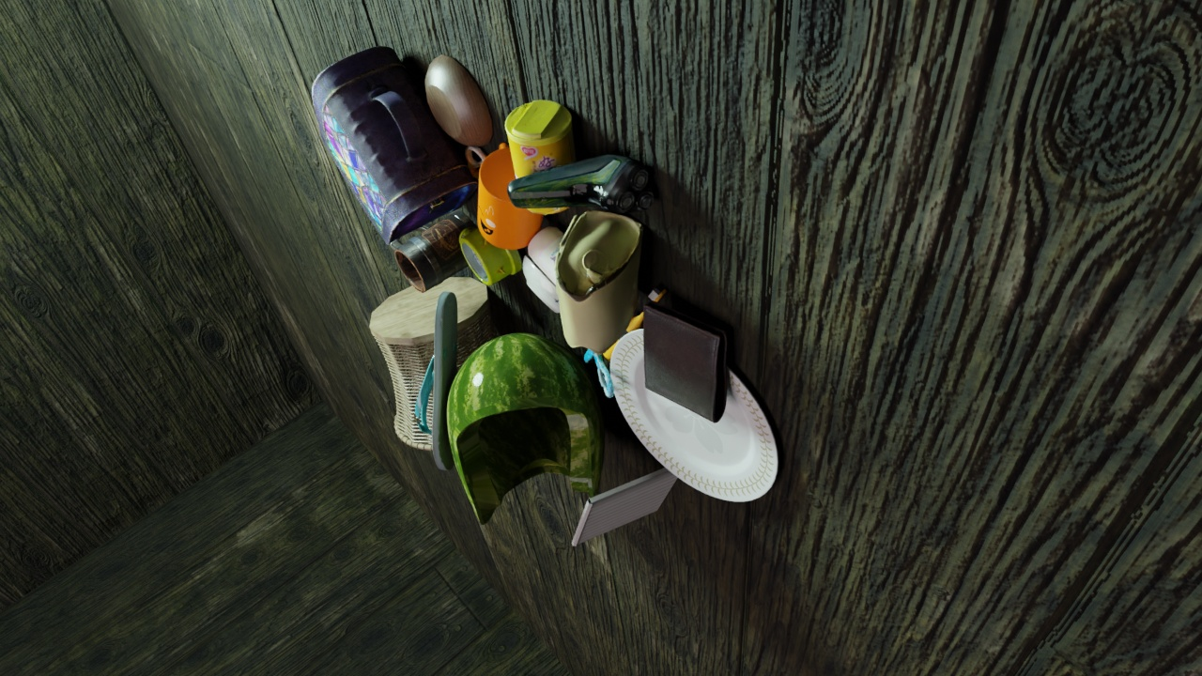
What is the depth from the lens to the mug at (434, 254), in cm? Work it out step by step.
Opposite edges: (397, 264), (474, 218)
Physical size across the view ~ 13.1 cm
Apparent size = sqrt((474 - 397)**2 + (264 - 218)**2) = 90 px
Focal length ~ 860 px
Depth = focal length * physical size / apparent size = 860 * 13.1 / 90 = 125.2 cm
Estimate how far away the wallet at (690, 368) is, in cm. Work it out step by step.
Opposite edges: (650, 302), (718, 421)
Physical size across the view ~ 14.7 cm
Apparent size = sqrt((718 - 650)**2 + (421 - 302)**2) = 137 px
Depth = focal length * physical size / apparent size = 860 * 14.7 / 137 = 92.3 cm
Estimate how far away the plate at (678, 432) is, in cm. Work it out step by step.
Opposite edges: (612, 383), (778, 460)
Physical size across the view ~ 21.4 cm
Apparent size = sqrt((778 - 612)**2 + (460 - 383)**2) = 183 px
Depth = focal length * physical size / apparent size = 860 * 21.4 / 183 = 100.6 cm
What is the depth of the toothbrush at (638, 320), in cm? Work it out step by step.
Opposite edges: (663, 287), (606, 361)
Physical size across the view ~ 10.9 cm
Apparent size = sqrt((663 - 606)**2 + (361 - 287)**2) = 93 px
Depth = focal length * physical size / apparent size = 860 * 10.9 / 93 = 100.8 cm
